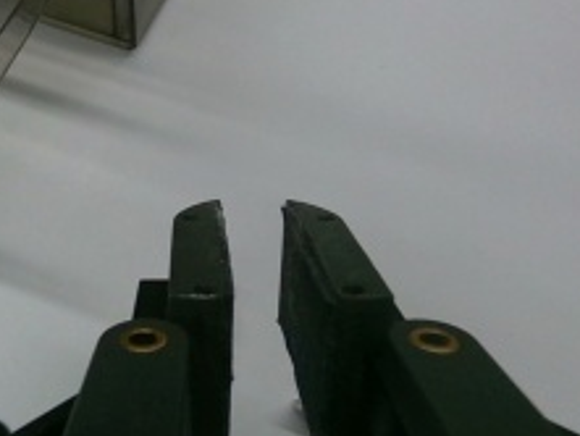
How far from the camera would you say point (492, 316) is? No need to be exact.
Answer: Around 20 centimetres.
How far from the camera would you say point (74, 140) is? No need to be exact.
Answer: Around 20 centimetres.
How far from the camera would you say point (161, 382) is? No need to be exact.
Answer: Around 6 centimetres.
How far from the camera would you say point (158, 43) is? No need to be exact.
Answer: Around 22 centimetres.
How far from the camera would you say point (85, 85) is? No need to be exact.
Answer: Around 21 centimetres.
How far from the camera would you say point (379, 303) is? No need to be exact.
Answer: Around 8 centimetres.
